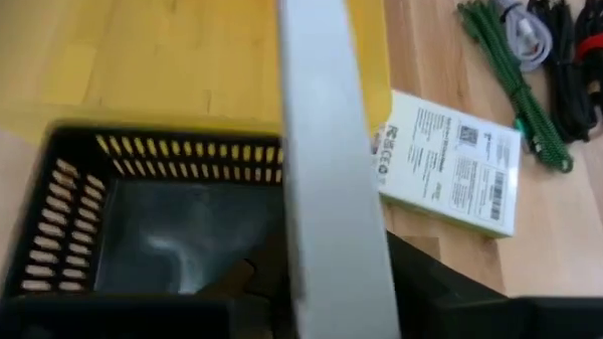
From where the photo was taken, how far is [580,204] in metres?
0.249

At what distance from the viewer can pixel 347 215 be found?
0.065 m

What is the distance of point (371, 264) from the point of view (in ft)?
0.202

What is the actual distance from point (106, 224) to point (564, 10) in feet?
1.350

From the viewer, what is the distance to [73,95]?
241 millimetres

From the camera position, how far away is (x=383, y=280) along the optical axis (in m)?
0.061

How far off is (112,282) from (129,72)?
6.16 inches

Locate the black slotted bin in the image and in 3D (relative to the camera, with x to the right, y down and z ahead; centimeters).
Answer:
(158, 224), at (-9.4, 3.6, 21.2)

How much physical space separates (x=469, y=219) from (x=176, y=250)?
0.195 metres

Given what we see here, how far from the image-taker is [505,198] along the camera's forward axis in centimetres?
22.5

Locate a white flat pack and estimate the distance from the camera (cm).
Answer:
(328,194), 6.6 cm

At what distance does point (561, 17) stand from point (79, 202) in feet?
1.337

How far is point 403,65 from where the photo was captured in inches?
11.08

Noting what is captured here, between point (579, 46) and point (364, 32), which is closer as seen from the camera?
point (364, 32)

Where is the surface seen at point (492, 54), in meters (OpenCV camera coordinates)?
(0.167, -0.100, 0.284)

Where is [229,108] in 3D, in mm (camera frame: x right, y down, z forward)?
(-55, -47, 251)

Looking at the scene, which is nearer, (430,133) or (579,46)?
(430,133)

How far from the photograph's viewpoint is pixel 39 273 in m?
0.163

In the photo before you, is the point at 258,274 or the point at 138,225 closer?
the point at 258,274
